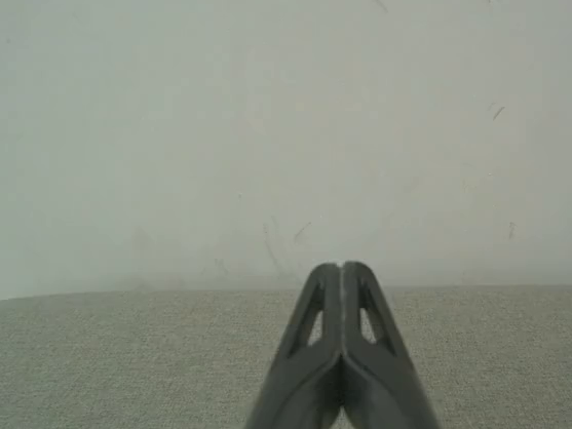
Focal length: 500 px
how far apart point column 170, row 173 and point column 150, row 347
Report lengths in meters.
0.219 meters
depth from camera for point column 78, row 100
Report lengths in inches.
20.6 inches
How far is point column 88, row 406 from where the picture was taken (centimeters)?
31.8 centimeters
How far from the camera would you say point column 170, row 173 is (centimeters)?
54.2 centimeters
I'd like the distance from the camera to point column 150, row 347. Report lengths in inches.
14.6 inches
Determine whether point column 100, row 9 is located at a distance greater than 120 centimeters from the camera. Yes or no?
No
